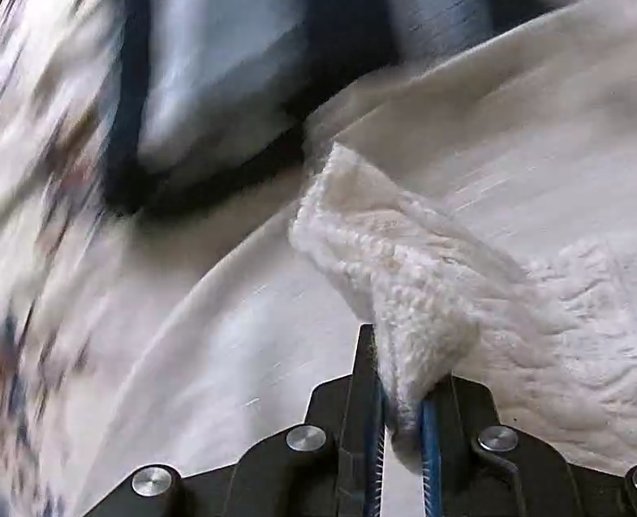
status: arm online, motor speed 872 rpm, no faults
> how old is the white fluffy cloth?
i can't tell its age from a photo.
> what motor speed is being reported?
the motor speed is reported as 872 rpm.
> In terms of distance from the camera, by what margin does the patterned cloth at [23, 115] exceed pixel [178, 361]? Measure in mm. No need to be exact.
approximately 134 millimetres
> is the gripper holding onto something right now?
yes, it's pinching a piece of fabric between its jaws.
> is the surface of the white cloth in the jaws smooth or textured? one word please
textured
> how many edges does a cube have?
twelve edges
